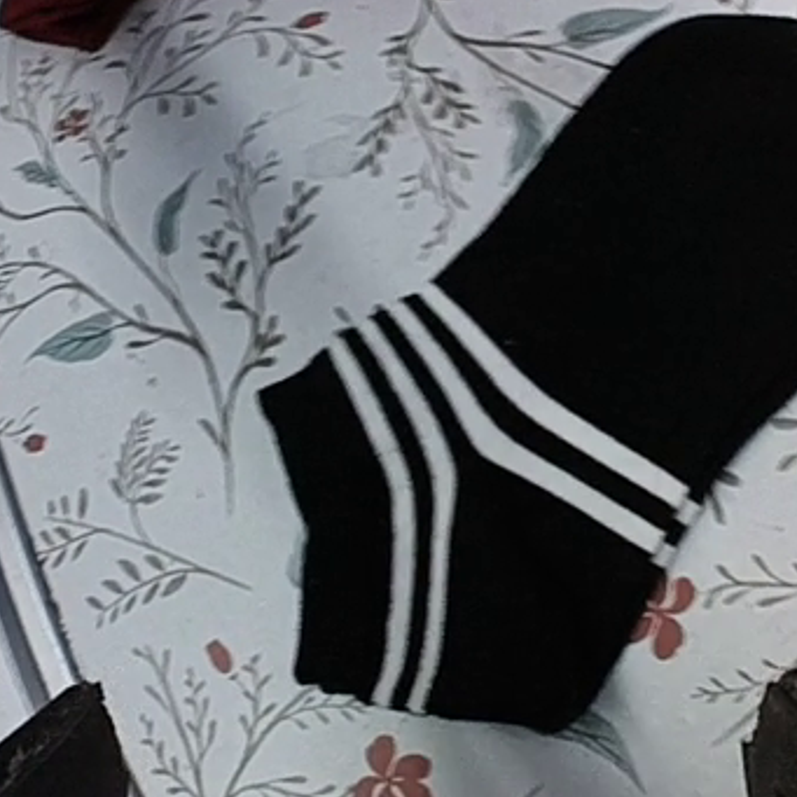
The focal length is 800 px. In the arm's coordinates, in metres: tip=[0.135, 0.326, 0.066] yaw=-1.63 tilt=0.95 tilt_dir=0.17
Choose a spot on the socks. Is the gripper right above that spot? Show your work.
Socks: pixel (634, 321)
Spot straight below the gripper: (514, 720)
Error right in the image ≈ 0.029 m
Error up in the image ≈ 0.078 m
Image right, in the arm's axes = (cos(yaw), sin(yaw)) = (cos(-1.63), sin(-1.63)) = (-0.059, -0.998)
Image up, in the arm's axes = (-sin(yaw), cos(yaw)) = (0.998, -0.059)
Move = error right × image right + error up × image up = 0.029 × (-0.059, -0.998) + 0.078 × (0.998, -0.059) = (0.076, -0.034) m
Goal = tip + move = (0.135, 0.326) + (0.076, -0.034) = (0.211, 0.292) m
Length of the move = √(0.076² + (-0.034)²) = 0.083 m
Lined up (within 0.02 m)? 0.083 ≥ 0.02, so no
